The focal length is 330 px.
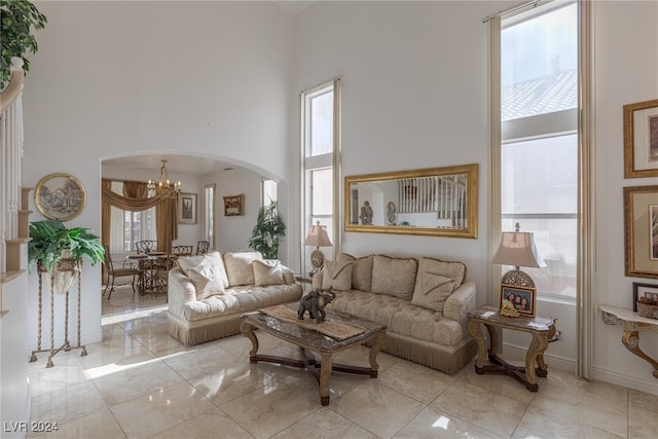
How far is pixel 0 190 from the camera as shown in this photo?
181 centimetres

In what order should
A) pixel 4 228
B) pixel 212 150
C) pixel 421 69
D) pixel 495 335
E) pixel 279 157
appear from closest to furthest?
pixel 4 228
pixel 495 335
pixel 421 69
pixel 212 150
pixel 279 157

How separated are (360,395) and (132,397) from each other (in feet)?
6.29

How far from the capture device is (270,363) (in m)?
3.37

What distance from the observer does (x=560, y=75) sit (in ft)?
11.0

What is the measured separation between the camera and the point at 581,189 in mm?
3082

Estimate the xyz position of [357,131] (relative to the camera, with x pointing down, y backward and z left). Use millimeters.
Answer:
(-1384, -5090, -443)

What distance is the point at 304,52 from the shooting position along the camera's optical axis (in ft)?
19.7

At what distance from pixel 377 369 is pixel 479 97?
3.23m

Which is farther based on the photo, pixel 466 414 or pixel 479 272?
pixel 479 272

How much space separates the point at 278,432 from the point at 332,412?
1.49 ft

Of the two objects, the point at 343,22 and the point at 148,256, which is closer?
the point at 343,22

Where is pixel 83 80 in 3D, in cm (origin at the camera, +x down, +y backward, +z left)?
(-170, -399, 301)

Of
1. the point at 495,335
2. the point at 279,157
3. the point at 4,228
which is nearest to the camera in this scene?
the point at 4,228

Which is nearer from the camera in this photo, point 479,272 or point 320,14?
point 479,272

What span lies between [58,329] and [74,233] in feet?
3.97

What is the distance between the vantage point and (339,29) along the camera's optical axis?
5.38 metres

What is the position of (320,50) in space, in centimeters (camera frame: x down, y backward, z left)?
(-296, -571, 15)

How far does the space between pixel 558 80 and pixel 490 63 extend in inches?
28.2

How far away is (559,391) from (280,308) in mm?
2687

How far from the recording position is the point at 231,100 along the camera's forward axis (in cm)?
534

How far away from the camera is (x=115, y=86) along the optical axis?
4.23 m

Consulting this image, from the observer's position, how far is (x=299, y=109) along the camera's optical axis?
600 cm
